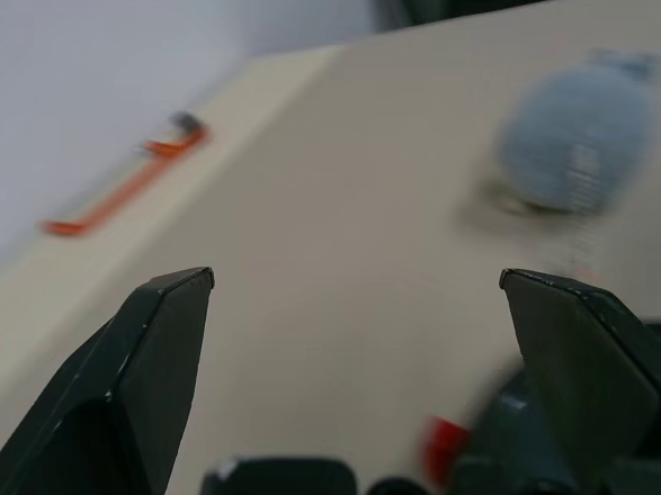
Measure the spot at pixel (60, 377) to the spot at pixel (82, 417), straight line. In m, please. Approx. 0.007 meters
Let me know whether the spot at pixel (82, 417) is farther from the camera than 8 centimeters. No
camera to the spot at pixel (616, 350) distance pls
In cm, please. Approx. 6.7 centimeters
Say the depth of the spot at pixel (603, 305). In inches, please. Approx. 2.9 inches
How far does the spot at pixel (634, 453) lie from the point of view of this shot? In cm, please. Approx. 6.3 centimeters
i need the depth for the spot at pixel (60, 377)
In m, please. Approx. 0.061 meters
